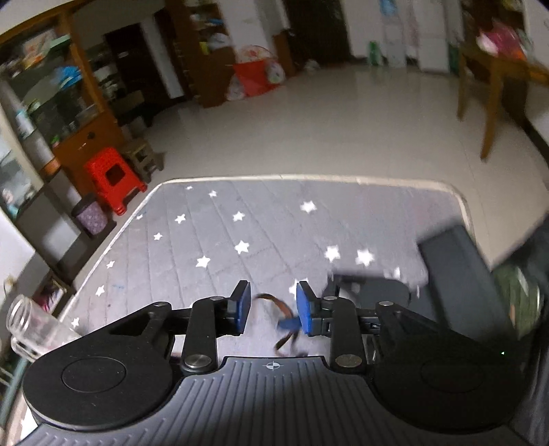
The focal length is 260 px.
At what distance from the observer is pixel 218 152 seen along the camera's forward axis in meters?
2.38

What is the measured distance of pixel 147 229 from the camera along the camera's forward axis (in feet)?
1.68

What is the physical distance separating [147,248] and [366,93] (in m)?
3.11

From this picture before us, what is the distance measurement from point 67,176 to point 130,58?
3479 millimetres

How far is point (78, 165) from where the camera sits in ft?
5.81

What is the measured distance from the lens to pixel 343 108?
247.1 centimetres

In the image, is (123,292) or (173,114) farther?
(173,114)

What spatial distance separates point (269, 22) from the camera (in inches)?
128.69

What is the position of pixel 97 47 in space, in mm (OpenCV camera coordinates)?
(-3044, -3102, 2836)

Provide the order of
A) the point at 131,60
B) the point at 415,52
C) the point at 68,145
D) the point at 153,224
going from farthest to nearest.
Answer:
the point at 131,60 → the point at 415,52 → the point at 68,145 → the point at 153,224

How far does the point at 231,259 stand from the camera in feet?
1.29

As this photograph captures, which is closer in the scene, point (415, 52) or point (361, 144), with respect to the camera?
point (361, 144)

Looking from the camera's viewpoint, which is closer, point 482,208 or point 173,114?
point 482,208

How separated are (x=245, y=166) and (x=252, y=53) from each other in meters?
2.72

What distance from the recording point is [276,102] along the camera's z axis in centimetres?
307.9

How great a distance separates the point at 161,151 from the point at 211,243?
2.92m

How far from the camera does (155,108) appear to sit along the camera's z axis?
441.3 centimetres

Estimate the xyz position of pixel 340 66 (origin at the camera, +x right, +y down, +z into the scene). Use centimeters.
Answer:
(122.5, -288.9, 391.6)

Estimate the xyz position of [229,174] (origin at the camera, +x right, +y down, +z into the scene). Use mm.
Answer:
(-359, -419, 2046)

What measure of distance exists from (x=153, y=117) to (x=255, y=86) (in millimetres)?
2331

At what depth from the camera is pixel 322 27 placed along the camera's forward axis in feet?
11.41

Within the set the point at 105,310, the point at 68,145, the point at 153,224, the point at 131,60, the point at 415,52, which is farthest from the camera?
the point at 131,60

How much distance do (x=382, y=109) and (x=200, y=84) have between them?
2.70m
